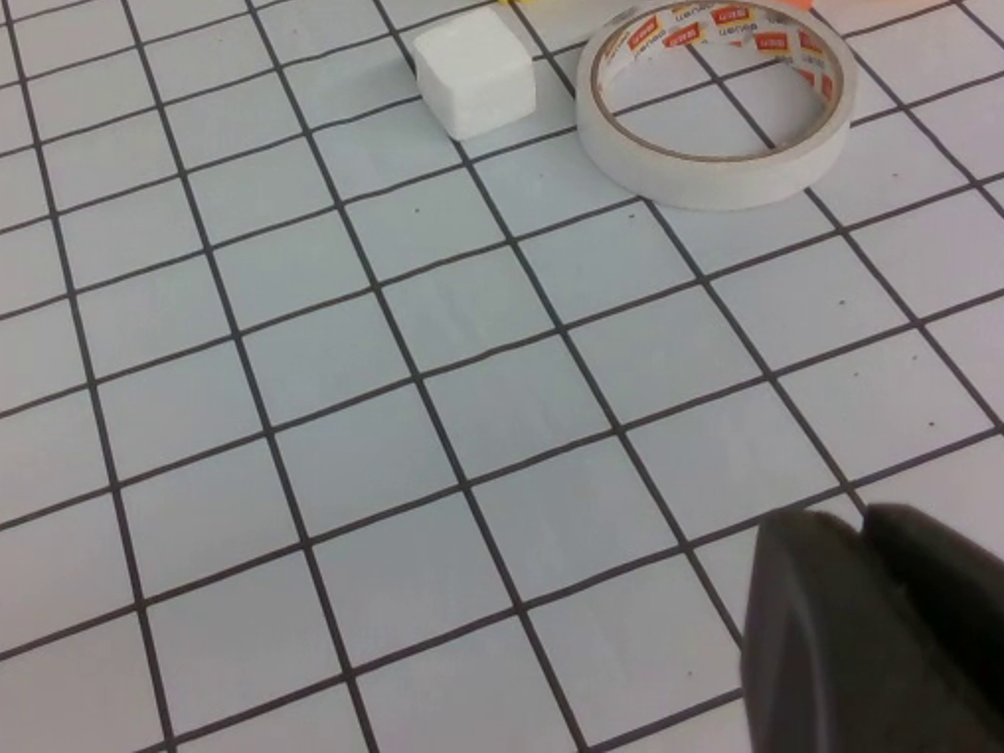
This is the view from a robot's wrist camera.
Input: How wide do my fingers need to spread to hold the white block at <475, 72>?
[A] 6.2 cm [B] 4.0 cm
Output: B
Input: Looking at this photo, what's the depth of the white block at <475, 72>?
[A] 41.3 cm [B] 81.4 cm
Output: A
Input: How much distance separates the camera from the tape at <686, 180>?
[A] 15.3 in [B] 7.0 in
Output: A
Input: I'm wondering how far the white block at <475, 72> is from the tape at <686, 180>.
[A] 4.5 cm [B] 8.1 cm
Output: B
